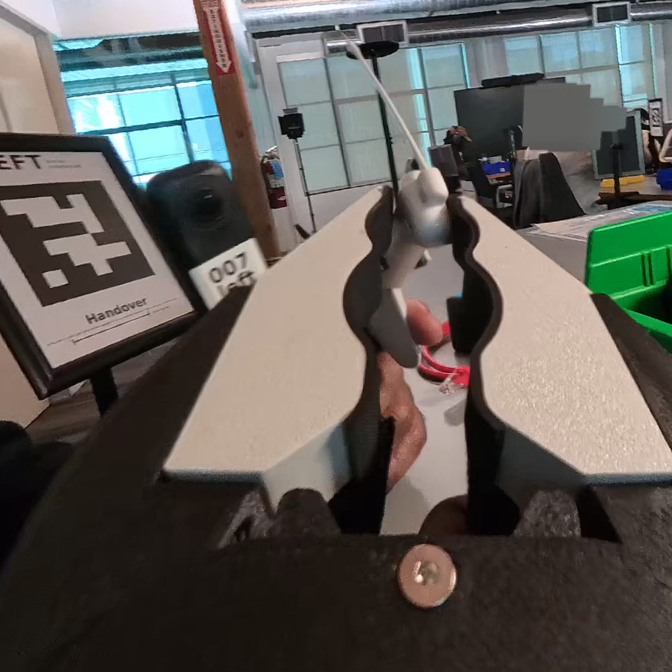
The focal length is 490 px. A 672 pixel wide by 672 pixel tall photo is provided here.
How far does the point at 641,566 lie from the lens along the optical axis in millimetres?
53

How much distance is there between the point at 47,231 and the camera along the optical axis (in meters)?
0.629

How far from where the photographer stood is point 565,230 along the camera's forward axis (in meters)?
0.779

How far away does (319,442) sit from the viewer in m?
0.073

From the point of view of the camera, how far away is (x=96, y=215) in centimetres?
68.5

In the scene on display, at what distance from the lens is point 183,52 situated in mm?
4699

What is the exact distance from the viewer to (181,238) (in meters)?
0.269

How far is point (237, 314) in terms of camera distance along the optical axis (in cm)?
9.4

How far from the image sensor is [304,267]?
103 mm

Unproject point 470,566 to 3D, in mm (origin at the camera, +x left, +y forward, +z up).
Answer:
(-15, 56, -23)

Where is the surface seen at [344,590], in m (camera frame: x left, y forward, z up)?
(-0.002, 0.056, -0.025)

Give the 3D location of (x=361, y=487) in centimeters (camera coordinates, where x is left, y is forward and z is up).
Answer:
(-1.5, 22.7, -6.0)
